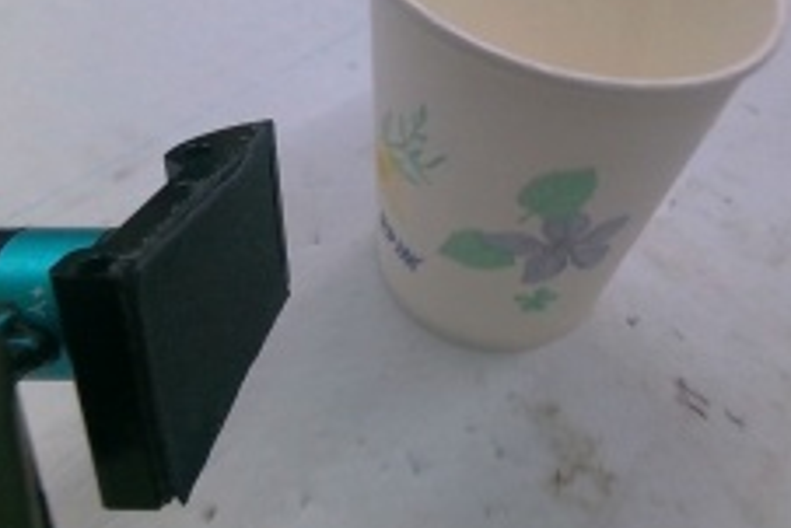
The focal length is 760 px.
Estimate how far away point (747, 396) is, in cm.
16.3
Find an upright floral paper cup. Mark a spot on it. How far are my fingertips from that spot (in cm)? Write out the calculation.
Where the fingertips would meet: at (562, 210), depth ≈ 11.4 cm
Upright floral paper cup: at (551, 85), depth ≈ 10.1 cm
Forward = object depth - fingertip depth = 10.1 - 11.4 = -1.3 cm
Right of the fingertips ≈ -0.2 cm
Down from the fingertips ≈ -1.7 cm
Total distance = √(forward² + right² + down²) = √((-1.3)² + (-0.2)² + (-1.7)²) = 2.1 cm
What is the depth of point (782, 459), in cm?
15.4
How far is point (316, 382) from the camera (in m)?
0.149
